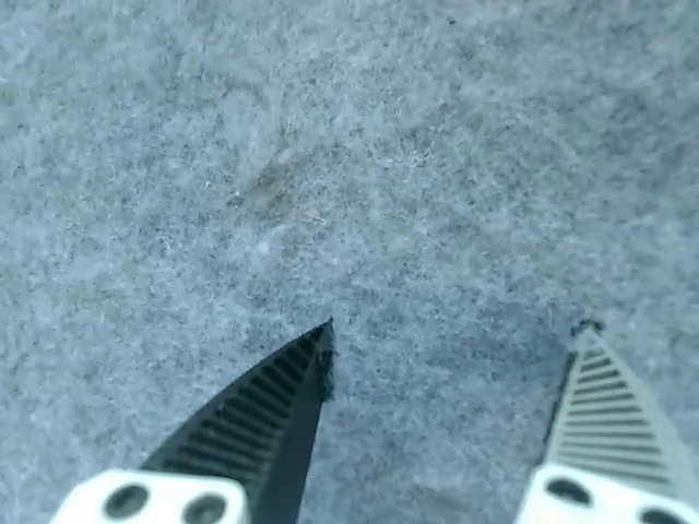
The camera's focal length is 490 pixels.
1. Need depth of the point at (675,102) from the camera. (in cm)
11.4 cm
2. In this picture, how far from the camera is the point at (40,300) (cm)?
17.1 cm
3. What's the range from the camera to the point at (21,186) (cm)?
17.6 cm
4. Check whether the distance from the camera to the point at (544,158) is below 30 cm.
Yes
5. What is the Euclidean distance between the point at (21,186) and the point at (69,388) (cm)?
7.3 cm
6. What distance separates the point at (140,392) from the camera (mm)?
157 mm
